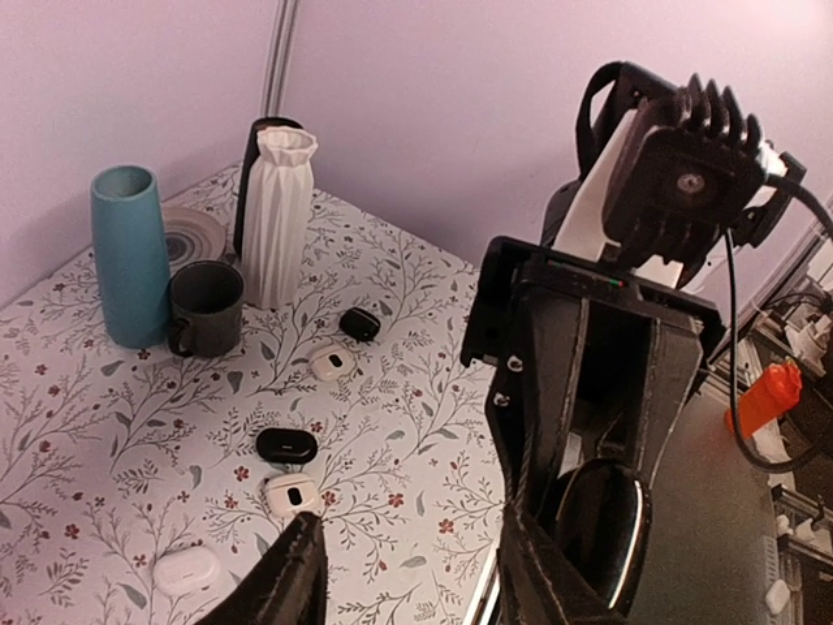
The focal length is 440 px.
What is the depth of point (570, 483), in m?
0.103
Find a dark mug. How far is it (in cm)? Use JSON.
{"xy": [206, 289], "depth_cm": 51.1}
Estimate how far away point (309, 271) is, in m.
0.673
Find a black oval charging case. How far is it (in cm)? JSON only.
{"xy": [279, 445], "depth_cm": 43.9}
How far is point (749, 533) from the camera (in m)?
0.525
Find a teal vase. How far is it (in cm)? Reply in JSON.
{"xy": [128, 231], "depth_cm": 37.3}
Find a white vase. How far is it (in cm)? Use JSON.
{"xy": [279, 198], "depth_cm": 47.6}
